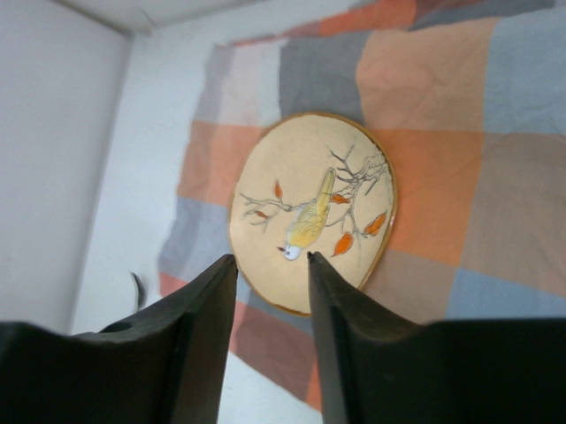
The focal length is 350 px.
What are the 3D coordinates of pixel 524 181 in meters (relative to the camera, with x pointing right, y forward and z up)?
(0.161, 0.232, 0.022)

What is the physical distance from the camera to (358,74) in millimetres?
298

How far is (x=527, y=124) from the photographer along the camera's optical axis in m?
0.23

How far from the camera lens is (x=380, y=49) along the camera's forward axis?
282 mm

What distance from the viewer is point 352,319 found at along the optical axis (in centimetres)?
7.7

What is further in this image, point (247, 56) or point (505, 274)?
point (247, 56)

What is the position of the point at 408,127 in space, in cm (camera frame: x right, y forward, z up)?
(10.2, 28.7, 7.2)

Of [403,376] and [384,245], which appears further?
[384,245]

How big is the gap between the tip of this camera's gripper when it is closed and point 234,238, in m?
0.26

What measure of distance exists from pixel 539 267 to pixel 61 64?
0.75 m

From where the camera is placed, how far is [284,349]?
13.84 inches

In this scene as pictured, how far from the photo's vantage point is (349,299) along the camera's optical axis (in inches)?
3.60

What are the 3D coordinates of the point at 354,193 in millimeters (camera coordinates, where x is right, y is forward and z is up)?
(64, 323, 20)

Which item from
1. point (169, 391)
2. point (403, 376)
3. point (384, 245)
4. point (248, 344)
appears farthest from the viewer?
point (248, 344)

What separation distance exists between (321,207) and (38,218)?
22.82 inches

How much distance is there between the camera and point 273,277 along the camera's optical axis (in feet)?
1.21

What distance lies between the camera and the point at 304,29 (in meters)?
0.36

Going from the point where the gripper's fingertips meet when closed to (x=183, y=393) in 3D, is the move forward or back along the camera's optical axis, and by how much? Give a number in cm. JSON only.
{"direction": "back", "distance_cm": 7.8}

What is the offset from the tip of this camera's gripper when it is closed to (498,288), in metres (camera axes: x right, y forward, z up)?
(0.152, 0.089, -0.032)

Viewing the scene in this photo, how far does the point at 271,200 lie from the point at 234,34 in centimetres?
25.2

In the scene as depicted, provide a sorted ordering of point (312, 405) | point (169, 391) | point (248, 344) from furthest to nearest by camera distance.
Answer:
1. point (248, 344)
2. point (312, 405)
3. point (169, 391)

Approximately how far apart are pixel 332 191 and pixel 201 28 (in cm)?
36.4

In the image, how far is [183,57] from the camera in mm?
549

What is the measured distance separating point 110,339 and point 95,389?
0.050ft

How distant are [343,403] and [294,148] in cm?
32.2

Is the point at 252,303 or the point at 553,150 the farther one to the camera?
the point at 252,303

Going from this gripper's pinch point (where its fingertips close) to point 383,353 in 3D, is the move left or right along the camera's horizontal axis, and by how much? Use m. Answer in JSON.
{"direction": "right", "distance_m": 0.017}
